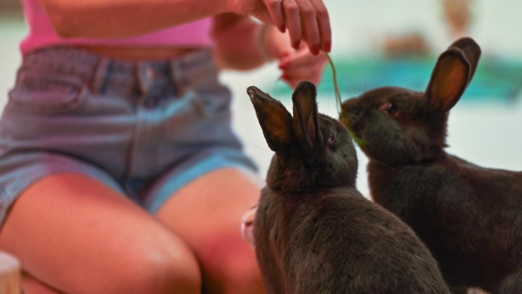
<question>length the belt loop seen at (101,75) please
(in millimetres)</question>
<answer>Probably 57 mm.</answer>
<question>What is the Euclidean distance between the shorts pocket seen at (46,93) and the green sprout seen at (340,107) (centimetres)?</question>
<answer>Roughly 47.4 cm in a straight line.</answer>
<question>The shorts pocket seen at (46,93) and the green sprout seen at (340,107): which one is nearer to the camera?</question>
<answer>It's the green sprout.</answer>
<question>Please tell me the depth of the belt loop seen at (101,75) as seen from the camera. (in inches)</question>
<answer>Close to 52.7 in.</answer>
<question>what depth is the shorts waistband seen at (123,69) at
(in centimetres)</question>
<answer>The camera is 136.1 cm from the shorts waistband seen at (123,69).</answer>
